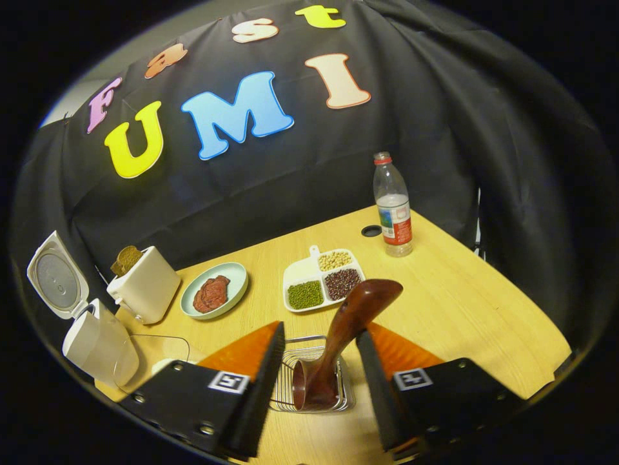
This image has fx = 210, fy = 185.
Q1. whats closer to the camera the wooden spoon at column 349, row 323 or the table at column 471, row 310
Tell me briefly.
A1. That would be the wooden spoon.

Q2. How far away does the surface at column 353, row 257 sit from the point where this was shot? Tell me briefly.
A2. Around 42.6 cm.

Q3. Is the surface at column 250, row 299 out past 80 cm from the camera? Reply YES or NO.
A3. NO

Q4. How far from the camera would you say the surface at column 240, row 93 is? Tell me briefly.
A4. Estimated at 53.8 cm.

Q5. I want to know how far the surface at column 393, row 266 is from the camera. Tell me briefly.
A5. Close to 37.5 cm.

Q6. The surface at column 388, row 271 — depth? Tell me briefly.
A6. Close to 36.6 cm.

